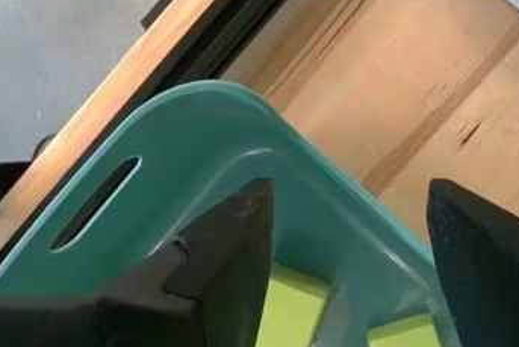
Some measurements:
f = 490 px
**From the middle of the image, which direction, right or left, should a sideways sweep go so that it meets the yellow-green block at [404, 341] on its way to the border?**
right

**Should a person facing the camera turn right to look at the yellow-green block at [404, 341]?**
no

